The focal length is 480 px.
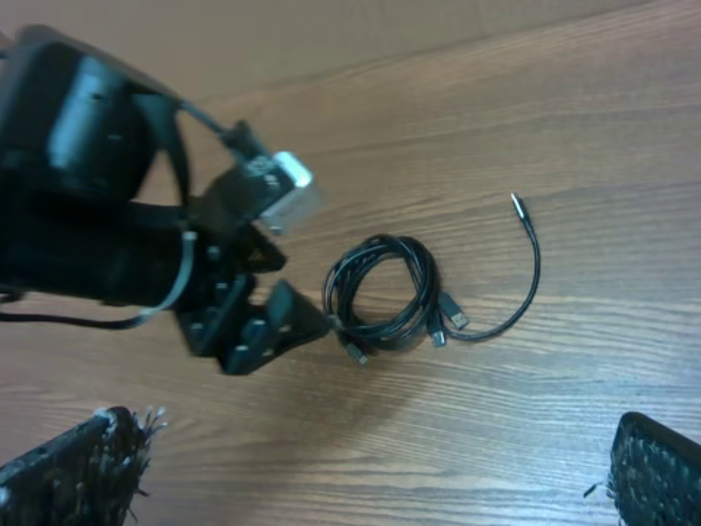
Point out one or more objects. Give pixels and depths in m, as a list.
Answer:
- coil [427, 278]: 0.471 m

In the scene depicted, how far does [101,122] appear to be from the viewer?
0.224 metres

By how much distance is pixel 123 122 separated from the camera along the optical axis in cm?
22.9

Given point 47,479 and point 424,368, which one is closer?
point 47,479

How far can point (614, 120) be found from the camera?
47.7 centimetres

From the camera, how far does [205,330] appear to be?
0.297 meters

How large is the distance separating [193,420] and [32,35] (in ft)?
1.449

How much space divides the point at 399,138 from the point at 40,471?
1.912ft

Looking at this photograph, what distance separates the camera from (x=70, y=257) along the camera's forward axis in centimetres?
24.7

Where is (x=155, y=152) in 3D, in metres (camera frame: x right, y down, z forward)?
(-0.099, -0.056, 0.249)

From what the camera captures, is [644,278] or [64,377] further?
[64,377]

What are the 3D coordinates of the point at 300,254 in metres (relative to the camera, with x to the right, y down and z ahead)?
(-0.061, -0.010, 0.595)

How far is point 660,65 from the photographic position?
48.1 cm

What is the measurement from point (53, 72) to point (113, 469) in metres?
0.198

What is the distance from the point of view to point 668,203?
0.413 metres

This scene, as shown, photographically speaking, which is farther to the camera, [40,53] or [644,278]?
[644,278]

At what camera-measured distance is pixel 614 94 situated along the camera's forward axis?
491 millimetres

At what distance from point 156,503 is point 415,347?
33.1 cm
